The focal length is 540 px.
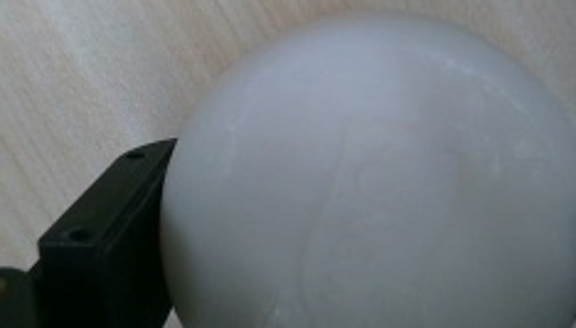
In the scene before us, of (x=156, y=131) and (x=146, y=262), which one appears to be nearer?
(x=146, y=262)

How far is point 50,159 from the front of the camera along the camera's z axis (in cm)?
11.7

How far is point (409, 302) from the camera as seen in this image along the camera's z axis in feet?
0.225

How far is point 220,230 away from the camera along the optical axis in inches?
2.82

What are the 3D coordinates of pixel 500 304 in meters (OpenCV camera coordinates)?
(0.028, 0.018, 0.069)

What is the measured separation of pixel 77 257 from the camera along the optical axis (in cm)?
6.6

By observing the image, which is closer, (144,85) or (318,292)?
(318,292)

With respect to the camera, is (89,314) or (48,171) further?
(48,171)

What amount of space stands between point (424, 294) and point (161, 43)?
0.246 feet

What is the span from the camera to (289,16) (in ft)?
0.362

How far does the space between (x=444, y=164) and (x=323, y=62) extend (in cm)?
2.0

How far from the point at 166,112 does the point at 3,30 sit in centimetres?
3.8

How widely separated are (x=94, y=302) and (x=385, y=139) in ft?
0.135

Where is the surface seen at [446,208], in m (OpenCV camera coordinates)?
(0.020, 0.006, 0.068)

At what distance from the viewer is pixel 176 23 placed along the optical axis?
0.366ft

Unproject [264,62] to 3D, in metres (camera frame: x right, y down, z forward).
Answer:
(-0.003, -0.014, 0.072)

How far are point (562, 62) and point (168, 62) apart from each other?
83 millimetres

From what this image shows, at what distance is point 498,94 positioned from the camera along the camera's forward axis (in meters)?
0.069

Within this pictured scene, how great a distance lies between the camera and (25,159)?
4.62 inches

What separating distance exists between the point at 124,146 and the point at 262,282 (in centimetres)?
5.8

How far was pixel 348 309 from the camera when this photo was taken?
0.069 meters
